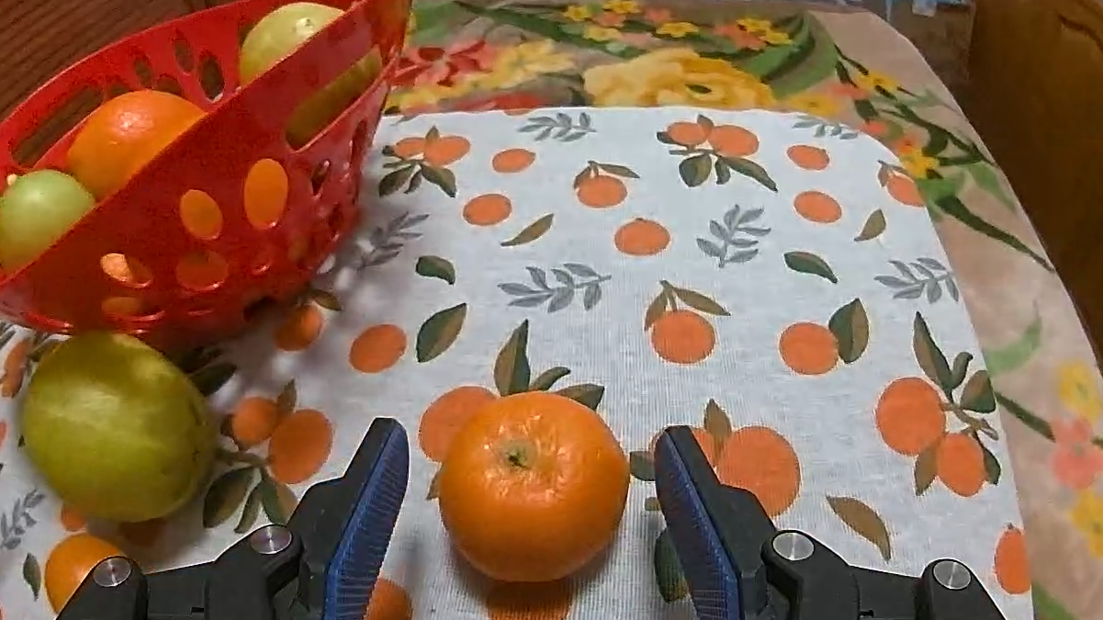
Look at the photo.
> How wide must the gripper open to fit around the mandarin? [cm] Round it. Spell it out.
four centimetres
> How long would a straight line from the mandarin @ [534, 487] to the basket @ [179, 220] be? [cm] Round it. Spell it out.
eleven centimetres
> Looking at this photo, what's the depth of the basket? [cm] Round it. Spell it out.
twelve centimetres
> how far is it the orange-print cloth @ [730, 276] to the green-yellow fruit @ [119, 427]
[cm] Round it. Spell it out.
twenty centimetres
